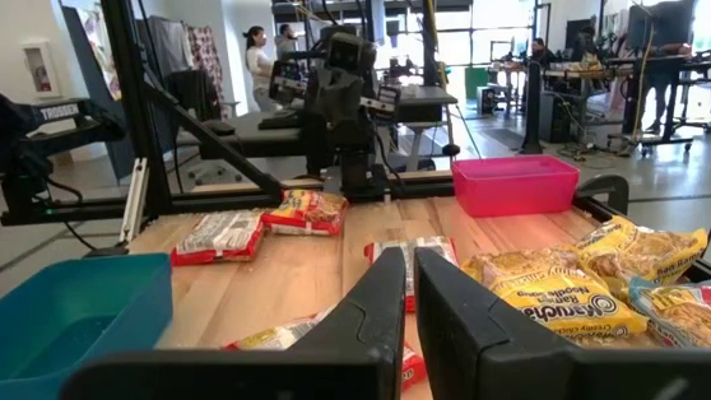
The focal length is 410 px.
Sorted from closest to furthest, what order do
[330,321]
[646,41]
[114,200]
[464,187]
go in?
1. [330,321]
2. [464,187]
3. [114,200]
4. [646,41]

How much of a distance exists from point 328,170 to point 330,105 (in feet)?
0.890

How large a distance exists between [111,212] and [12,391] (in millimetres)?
537

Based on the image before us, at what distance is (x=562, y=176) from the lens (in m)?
0.630

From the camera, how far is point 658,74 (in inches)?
163.57

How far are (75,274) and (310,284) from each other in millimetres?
238

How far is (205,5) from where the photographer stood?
14.034ft

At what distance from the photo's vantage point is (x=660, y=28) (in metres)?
4.068

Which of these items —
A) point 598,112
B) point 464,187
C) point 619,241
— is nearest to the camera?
point 619,241

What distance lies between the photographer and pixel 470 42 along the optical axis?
4.628 metres

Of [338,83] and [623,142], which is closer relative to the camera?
[338,83]

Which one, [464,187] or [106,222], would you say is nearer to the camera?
[464,187]

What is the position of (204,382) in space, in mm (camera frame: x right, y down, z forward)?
(-13, 16, 36)

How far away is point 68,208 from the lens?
77.0 cm

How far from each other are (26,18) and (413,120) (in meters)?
4.301

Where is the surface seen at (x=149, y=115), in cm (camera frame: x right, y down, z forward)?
(-35.6, -14.7, 72.6)

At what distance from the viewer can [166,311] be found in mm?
426

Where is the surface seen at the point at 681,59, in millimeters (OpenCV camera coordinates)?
(3348, -1445, 4045)

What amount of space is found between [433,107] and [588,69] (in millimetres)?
3938

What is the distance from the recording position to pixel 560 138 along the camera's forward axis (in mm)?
4752

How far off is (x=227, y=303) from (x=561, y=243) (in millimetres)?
428

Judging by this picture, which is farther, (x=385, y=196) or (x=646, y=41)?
(x=646, y=41)

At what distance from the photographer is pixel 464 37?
4.650 meters
